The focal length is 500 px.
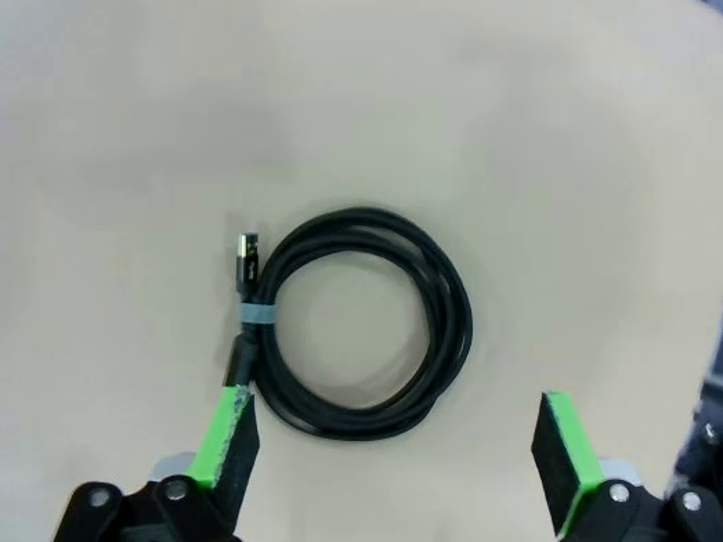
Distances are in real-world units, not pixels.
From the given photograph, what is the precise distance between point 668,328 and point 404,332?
0.676 feet

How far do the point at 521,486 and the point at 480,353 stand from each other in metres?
0.108

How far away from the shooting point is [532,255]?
0.309 m

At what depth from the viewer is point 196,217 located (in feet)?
0.944

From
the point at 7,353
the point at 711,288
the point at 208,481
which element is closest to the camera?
the point at 208,481

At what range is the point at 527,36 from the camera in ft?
0.989

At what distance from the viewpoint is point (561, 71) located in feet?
1.000

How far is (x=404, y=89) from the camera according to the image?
29.5 centimetres

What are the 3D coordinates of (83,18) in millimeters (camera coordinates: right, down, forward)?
(-192, -172, 272)

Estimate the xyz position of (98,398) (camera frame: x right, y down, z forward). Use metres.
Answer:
(-0.172, 0.084, 0.287)

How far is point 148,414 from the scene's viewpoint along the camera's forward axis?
29.1cm

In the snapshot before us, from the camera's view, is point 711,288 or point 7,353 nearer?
point 7,353

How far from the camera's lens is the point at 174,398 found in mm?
293

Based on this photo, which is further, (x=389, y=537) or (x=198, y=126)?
(x=389, y=537)

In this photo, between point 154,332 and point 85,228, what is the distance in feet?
0.262

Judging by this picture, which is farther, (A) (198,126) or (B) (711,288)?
(B) (711,288)

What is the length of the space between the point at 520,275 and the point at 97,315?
0.894 ft

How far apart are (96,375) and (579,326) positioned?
0.324m

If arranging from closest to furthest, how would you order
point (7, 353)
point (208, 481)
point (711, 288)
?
point (208, 481) < point (7, 353) < point (711, 288)

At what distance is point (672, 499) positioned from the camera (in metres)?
0.082

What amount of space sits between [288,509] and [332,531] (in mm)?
35

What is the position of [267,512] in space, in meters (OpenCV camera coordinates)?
(-0.064, 0.162, 0.303)

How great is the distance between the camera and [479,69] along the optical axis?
0.299m
